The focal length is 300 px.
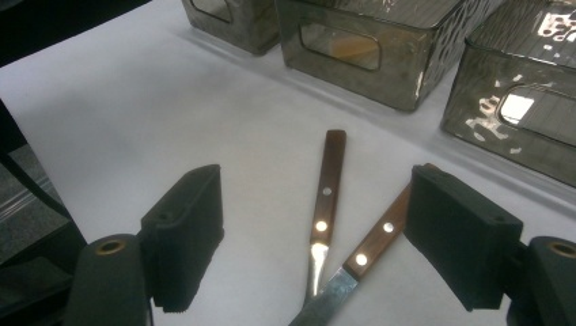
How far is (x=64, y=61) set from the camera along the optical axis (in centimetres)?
39.8

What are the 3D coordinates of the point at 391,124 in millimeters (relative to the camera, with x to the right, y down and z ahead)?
(88, -33, 250)

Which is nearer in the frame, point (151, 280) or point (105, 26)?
point (151, 280)

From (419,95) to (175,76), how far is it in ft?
0.85

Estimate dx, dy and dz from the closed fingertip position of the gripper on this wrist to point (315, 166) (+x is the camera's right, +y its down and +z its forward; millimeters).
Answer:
(13, -4, 120)

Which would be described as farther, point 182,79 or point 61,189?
point 182,79

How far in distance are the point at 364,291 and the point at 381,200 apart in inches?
2.49

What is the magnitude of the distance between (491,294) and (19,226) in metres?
1.40

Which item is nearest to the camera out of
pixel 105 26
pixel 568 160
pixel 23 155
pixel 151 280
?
pixel 151 280

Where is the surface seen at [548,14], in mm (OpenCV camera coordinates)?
(282, -161, 318)

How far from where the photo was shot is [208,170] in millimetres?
93

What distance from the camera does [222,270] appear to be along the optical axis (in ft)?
0.62

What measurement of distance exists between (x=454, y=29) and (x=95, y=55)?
0.43 m

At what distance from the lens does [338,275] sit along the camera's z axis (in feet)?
0.56

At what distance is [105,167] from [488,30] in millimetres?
322

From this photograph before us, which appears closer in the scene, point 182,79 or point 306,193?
point 306,193

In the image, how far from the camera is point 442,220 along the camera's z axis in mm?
82

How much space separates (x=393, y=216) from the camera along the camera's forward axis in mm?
188

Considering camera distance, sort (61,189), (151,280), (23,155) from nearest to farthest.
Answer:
(151,280)
(61,189)
(23,155)

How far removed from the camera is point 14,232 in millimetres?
1022

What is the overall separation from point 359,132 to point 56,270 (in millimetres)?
304

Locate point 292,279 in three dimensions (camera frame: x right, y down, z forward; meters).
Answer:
(0.003, 0.071, 0.181)

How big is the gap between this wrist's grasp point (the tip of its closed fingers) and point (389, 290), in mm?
101

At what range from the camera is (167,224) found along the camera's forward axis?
0.07 meters

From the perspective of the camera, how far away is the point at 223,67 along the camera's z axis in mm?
340

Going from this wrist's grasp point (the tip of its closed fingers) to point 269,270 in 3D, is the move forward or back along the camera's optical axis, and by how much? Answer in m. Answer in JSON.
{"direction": "forward", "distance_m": 0.073}

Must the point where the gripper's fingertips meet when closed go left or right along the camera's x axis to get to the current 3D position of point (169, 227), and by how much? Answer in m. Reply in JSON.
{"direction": "left", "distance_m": 0.035}
